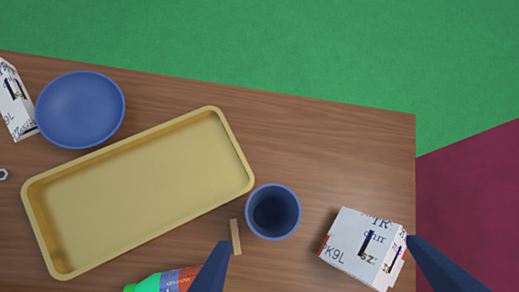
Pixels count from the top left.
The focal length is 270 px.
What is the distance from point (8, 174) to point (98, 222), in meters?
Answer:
0.14 m
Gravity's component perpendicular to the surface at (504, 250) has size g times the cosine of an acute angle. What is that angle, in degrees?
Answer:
90°
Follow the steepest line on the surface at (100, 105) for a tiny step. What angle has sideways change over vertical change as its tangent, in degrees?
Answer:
90°
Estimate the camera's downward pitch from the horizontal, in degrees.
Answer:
73°
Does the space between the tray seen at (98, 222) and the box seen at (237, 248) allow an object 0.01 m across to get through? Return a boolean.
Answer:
true
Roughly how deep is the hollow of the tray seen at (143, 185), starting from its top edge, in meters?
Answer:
0.02 m
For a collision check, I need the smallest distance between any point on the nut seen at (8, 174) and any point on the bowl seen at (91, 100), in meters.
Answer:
0.07 m
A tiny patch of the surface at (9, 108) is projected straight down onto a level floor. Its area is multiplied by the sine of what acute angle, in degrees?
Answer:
59°
